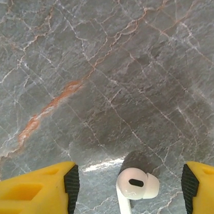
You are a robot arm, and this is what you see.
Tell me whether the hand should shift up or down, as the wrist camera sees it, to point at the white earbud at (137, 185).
Down
